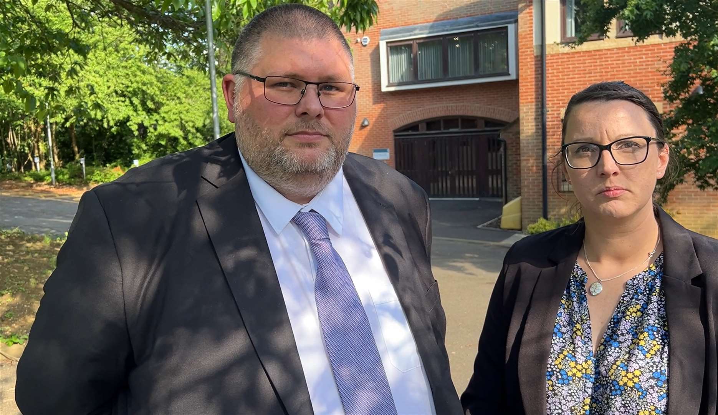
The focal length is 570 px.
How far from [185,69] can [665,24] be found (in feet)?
76.6

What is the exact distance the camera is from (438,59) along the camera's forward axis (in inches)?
739

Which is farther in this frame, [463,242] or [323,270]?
[463,242]

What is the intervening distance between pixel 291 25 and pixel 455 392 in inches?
55.0

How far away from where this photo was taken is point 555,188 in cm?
271

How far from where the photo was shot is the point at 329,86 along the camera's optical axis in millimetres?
1893

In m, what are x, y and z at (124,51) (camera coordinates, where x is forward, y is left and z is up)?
(23.95, 9.85, 6.57)

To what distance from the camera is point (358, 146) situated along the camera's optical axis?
2047 cm

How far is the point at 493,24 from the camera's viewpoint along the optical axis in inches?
695

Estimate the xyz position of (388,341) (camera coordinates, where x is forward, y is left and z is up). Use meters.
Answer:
(1.88, -0.10, -0.44)

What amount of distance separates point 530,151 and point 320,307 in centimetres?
1237

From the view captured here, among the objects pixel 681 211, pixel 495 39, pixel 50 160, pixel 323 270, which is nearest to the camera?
pixel 323 270

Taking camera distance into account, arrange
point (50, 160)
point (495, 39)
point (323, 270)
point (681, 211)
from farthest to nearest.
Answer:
point (50, 160) → point (495, 39) → point (681, 211) → point (323, 270)

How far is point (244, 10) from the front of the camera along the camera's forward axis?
13.6 ft

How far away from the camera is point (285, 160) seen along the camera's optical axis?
1.86 m

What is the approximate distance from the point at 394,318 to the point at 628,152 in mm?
951

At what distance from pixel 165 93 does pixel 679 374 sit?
89.6 ft

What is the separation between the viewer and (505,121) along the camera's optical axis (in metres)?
18.6

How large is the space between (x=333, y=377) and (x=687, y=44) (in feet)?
24.8

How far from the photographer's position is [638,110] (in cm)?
190

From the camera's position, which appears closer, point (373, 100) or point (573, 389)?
point (573, 389)

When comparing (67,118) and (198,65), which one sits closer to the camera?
(198,65)

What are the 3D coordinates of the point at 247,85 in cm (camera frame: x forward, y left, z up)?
(189, 37, 40)
